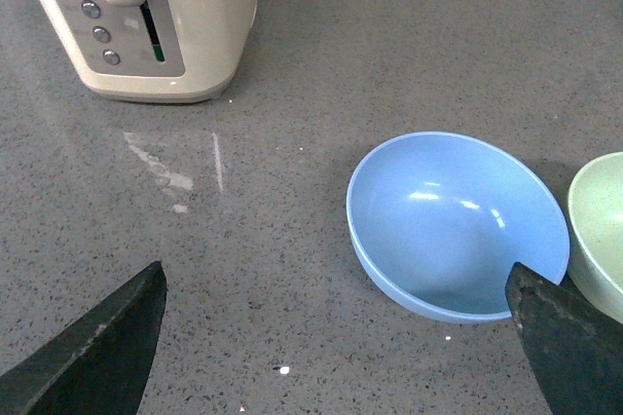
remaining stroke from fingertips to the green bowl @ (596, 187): 0.164 metres
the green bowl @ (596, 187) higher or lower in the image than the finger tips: higher
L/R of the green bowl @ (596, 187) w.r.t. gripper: right
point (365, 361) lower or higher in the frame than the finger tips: lower
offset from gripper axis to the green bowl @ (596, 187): right 0.198 metres and down 0.067 metres
